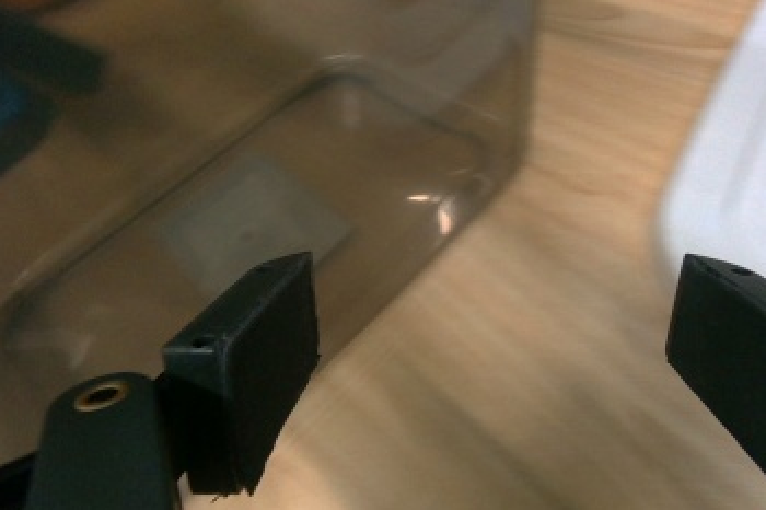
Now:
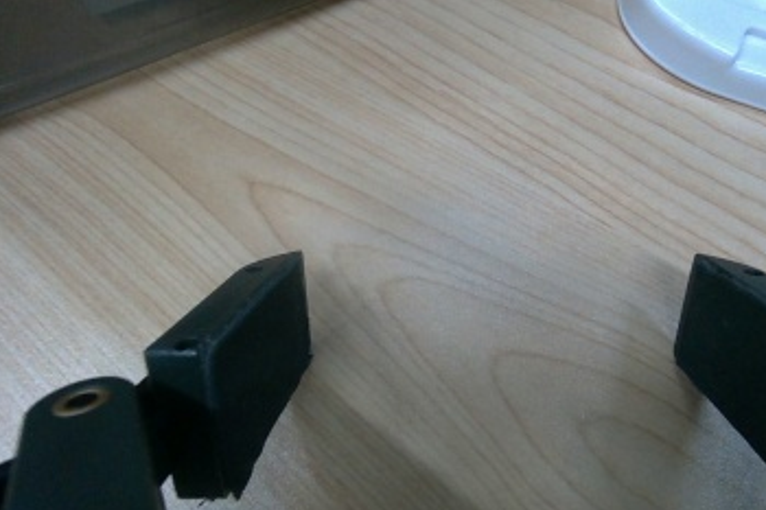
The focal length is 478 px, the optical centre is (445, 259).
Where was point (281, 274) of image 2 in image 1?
on the gripper
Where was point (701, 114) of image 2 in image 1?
hidden
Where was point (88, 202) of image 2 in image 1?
hidden
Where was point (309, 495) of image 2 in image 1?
out of view
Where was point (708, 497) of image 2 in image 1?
out of view
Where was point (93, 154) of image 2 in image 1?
hidden
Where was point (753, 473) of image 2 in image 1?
out of view
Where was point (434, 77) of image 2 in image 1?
[442, 335]
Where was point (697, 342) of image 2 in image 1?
on the gripper
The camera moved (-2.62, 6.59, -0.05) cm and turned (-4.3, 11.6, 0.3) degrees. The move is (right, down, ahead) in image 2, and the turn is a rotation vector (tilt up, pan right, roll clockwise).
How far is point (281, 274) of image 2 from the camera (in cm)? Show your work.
In image 1: it moves with the camera, so can't triangulate
Estimated depth ≈ 7.9 cm
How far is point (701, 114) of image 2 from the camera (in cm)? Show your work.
In image 1: hidden, so can't triangulate
Estimated depth ≈ 13.3 cm
